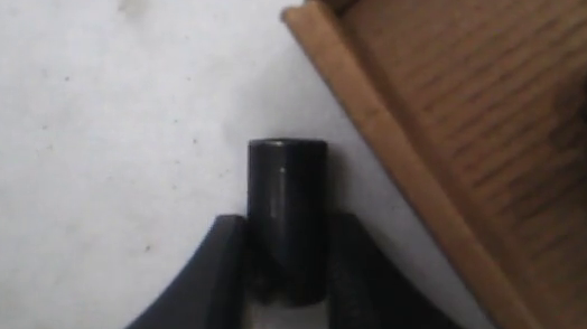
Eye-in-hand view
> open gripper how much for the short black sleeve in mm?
17 mm
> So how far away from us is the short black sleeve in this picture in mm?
111 mm
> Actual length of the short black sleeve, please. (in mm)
33 mm
